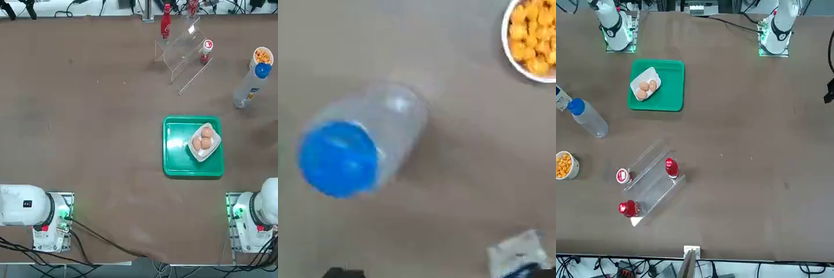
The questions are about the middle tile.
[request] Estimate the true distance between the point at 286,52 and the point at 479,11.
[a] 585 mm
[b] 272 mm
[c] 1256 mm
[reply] [b]
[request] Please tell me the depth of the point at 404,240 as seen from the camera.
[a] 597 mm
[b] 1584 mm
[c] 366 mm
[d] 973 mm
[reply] [a]
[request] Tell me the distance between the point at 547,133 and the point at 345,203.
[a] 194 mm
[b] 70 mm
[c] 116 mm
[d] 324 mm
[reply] [d]
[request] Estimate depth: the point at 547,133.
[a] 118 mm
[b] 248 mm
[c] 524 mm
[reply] [c]
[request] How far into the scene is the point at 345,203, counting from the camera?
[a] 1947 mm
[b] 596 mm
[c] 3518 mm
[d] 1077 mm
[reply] [b]
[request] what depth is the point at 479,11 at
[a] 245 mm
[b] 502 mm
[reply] [b]
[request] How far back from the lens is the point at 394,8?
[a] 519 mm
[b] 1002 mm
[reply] [a]
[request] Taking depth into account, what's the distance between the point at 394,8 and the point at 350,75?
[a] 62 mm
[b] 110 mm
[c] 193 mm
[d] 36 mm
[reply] [b]
